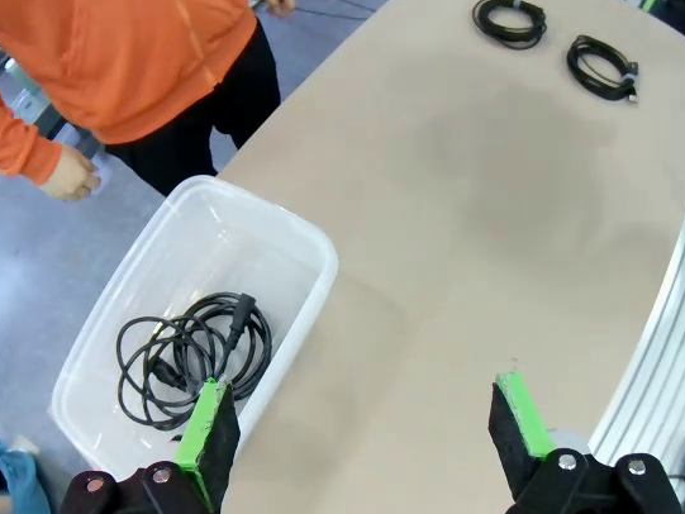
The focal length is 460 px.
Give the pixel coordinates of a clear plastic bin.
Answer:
(305, 246)

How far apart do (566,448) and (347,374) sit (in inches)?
17.31

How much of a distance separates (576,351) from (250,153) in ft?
1.681

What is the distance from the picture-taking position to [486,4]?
0.693m

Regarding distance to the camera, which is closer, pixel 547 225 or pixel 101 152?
pixel 547 225

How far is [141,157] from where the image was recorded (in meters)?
0.833

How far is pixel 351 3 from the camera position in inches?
78.03

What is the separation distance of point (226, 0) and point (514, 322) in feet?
2.229

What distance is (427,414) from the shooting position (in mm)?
492

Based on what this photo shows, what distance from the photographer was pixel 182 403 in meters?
0.470

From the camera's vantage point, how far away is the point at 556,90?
0.633 metres

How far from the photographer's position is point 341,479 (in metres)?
0.476

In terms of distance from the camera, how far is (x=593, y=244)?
0.540 m

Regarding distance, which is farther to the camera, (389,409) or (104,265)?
(104,265)

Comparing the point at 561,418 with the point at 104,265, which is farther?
the point at 104,265

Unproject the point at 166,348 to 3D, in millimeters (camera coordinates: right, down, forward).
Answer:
(-220, 112, 536)

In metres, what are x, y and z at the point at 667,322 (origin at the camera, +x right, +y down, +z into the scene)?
(0.542, 0.106, 0.627)

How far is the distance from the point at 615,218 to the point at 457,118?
266 millimetres
